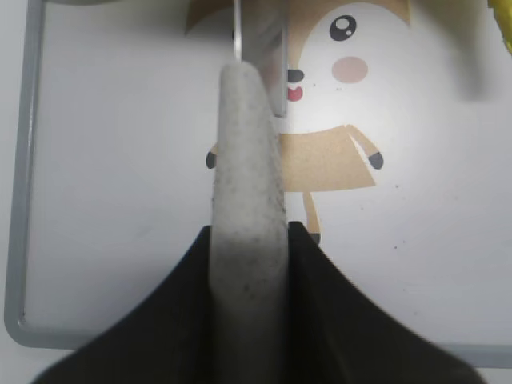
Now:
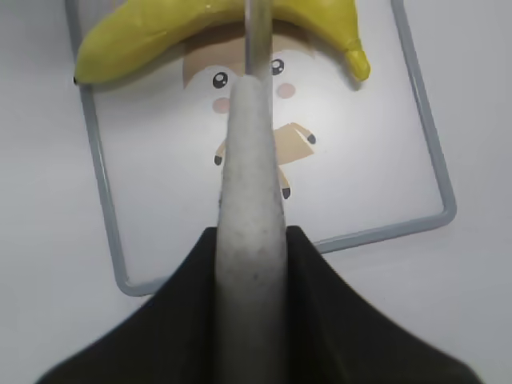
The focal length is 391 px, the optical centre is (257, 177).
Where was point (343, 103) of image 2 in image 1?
[445, 111]
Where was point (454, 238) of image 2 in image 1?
out of view
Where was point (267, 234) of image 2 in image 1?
moved
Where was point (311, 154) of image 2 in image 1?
[370, 186]
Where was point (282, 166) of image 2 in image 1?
[314, 195]
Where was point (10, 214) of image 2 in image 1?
out of view
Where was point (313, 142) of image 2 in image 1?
[377, 165]
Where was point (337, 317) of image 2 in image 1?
on the gripper
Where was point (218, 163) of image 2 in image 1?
[210, 165]
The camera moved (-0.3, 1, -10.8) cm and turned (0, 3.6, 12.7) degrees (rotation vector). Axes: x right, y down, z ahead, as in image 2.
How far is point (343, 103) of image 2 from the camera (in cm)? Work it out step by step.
Match in image 1: (445, 111)
Lens distortion: small
With the camera's turn undone = (445, 111) rotated by (0, -3.6, -12.7) degrees = (397, 77)
Disparity in x = 397 - 343 = 54 px
Pixels from centre = 397 - 257 = 140 px
Depth = (focal length · move right - pixels from centre · move ahead) / disparity = (391 · (-0.3) - 140 · (-10.8)) / 54 = (-117.3 - (-1512)) / 54 = 1394.7 / 54 = 25.8 cm
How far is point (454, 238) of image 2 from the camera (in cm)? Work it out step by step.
Match in image 1: out of view, so can't triangulate
Depth ≈ 25.9 cm
